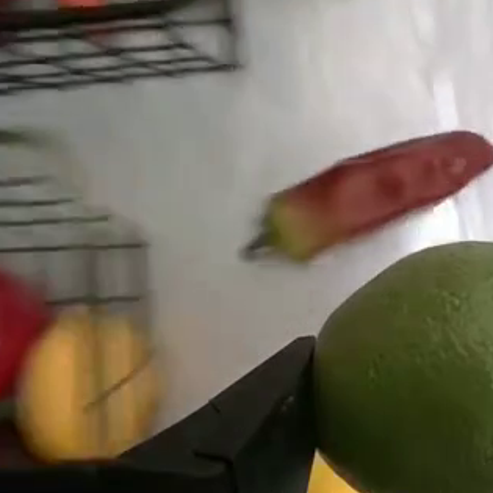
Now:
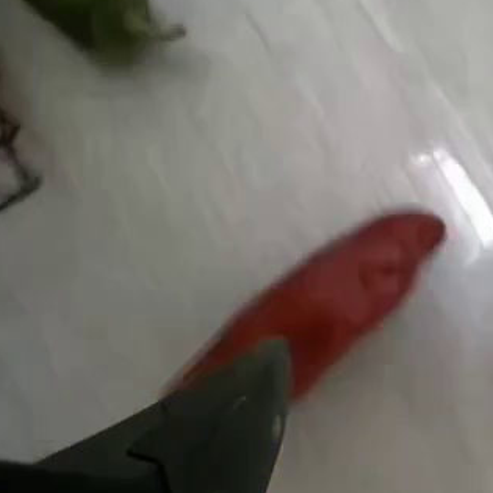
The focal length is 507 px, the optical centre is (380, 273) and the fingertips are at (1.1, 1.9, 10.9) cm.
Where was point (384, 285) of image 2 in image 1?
[445, 180]
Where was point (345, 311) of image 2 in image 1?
[414, 187]
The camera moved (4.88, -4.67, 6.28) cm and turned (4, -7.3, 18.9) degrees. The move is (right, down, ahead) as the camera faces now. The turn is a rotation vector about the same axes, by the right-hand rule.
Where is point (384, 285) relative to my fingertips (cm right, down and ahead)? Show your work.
In image 1: (445, 180)
Lens distortion: small
Without the rotation = (445, 180) rotated by (-4, 7.3, -18.9) degrees = (481, 187)
Disparity in y = 187 − 285 = -98 px
Pixels from centre = 187 − 273 = -86 px
Depth = (focal length × move down − pixels from centre × move ahead) / disparity = (507 × (-4.67) − (-86) × 6.28) / (-98) = (-2367.69 − (-540.08)) / (-98) = -1827.61 / (-98) = 18.6 cm
Right of the camera = (x − centre x) × depth / focal length = (384 − 380) × 18.6 / 507 = 0.1 cm
Down from the camera = (y − centre y) × depth / focal length = (285 − 273) × 18.6 / 507 = 0.4 cm
Offset = (right, down, depth) − fingertips = (0.1, 0.4, 18.6) − (1.1, 1.9, 10.9) = (-1.0, -1.5, 7.7) cm
Would closing now pinch that exact spot? no
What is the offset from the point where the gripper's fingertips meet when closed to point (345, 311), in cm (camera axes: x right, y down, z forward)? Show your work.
In image 1: (414, 187)
Lens distortion: small
Without the rotation = (414, 187) rotated by (-4, 7.3, -18.9) degrees = (454, 205)
Disparity in x = 454 − 345 = 109 px
Pixels from centre = 454 − 380 = 74 px
Depth = (focal length × move right − pixels from centre × move ahead) / disparity = (507 × 4.88 − 74 × 6.28) / 109 = (2474.16 − 464.72) / 109 = 2009.44 / 109 = 18.4 cm
Right of the camera = (x − centre x) × depth / focal length = (345 − 380) × 18.4 / 507 = -1.3 cm
Down from the camera = (y − centre y) × depth / focal length = (311 − 273) × 18.4 / 507 = 1.4 cm
Offset = (right, down, depth) − fingertips = (-1.3, 1.4, 18.4) − (1.1, 1.9, 10.9) = (-2.4, -0.5, 7.5) cm
Would closing now pinch that exact spot? no
